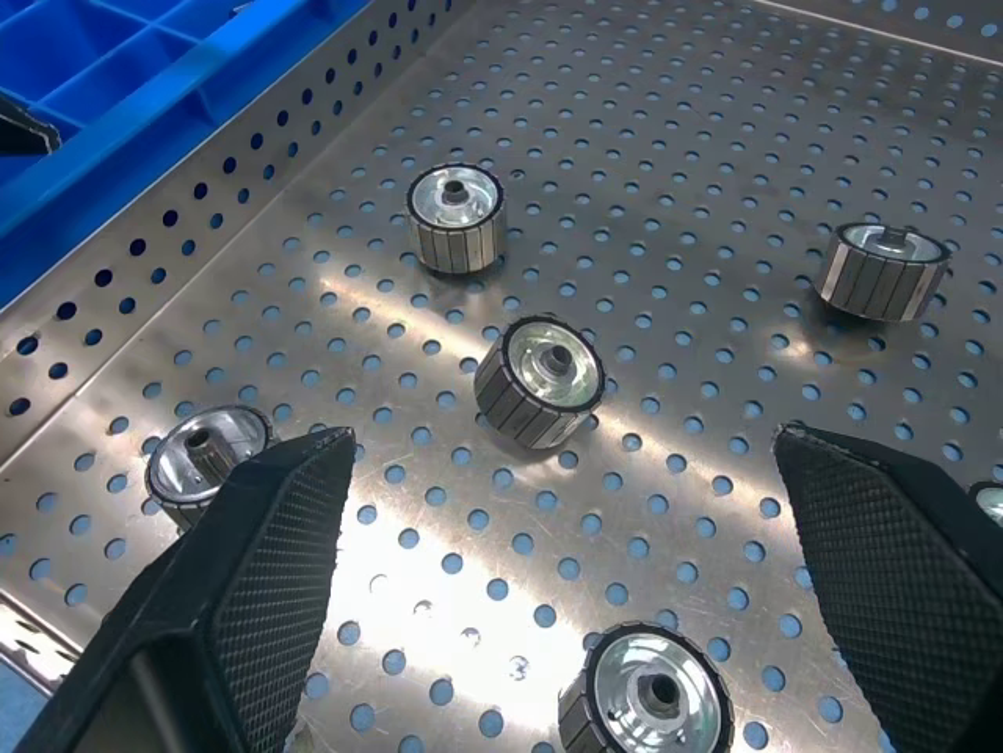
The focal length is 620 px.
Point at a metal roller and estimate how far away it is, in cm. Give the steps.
Location: (883, 270)
Endpoints: (863, 315), (898, 229)
Apparent span = sqrt((898 - 863)^2 + (315 - 229)^2) = 93 px
True span: about 3.3 cm
Depth = focal length * true span / apparent span = 620 * 3.3 / 93 = 22.0 cm
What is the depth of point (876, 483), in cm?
7.6
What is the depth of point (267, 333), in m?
0.235
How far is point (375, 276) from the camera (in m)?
0.250
